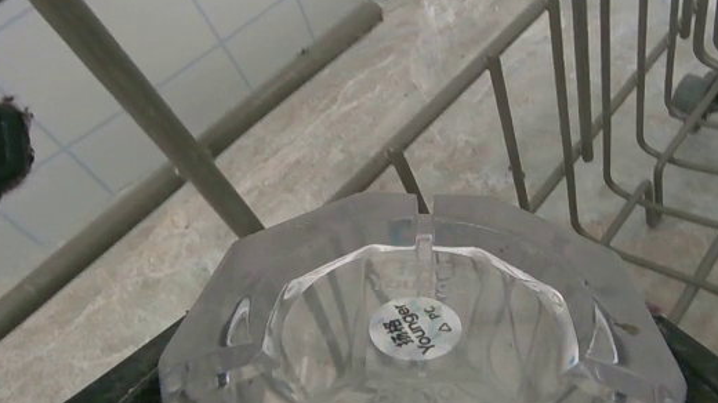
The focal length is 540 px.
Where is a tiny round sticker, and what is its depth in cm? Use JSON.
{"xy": [412, 327], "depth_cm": 8.8}
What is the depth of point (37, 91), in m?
0.405
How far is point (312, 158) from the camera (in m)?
0.384
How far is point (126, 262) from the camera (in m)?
0.360
